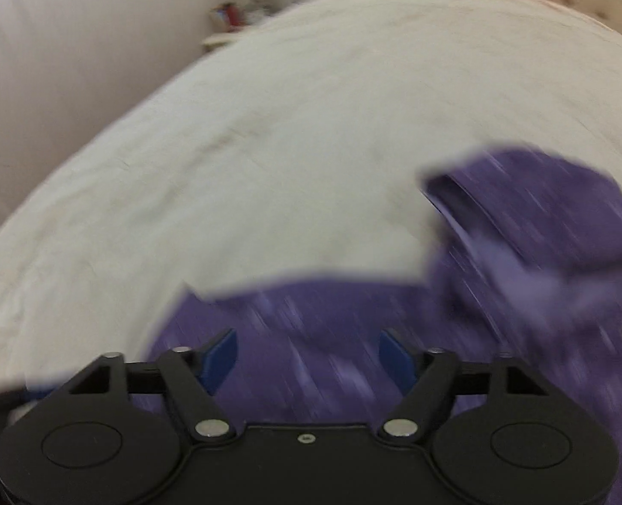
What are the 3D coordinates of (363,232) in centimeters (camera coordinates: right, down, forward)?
(5.1, -2.0, 31.2)

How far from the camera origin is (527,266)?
21.7 centimetres

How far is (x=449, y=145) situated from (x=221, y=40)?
4.514 ft

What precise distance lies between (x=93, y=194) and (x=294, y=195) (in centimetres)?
34.3

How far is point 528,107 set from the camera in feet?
1.23

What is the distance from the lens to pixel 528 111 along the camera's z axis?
1.217 ft

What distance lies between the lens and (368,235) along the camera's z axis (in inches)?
12.16

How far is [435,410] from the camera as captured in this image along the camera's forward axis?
6.2cm

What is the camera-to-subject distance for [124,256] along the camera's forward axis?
1.135ft

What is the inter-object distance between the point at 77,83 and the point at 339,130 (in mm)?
1339

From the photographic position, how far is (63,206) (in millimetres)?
426

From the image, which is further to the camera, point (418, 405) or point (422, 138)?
point (422, 138)

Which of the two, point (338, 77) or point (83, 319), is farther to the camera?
point (338, 77)

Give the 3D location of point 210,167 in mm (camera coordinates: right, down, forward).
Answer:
(-137, -118, 410)

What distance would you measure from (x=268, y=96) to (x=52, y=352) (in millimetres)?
514

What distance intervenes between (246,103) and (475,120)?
368 millimetres

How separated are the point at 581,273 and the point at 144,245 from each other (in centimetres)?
45.1

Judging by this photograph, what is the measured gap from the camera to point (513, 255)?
22.6cm

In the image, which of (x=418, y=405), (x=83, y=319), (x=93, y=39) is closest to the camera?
(x=418, y=405)

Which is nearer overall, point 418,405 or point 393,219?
point 418,405

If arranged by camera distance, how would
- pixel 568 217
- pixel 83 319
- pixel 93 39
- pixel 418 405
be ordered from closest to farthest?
pixel 418 405
pixel 568 217
pixel 83 319
pixel 93 39

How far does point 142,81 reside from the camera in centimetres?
121.7

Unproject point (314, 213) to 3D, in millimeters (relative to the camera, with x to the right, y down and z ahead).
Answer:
(4, -41, 336)
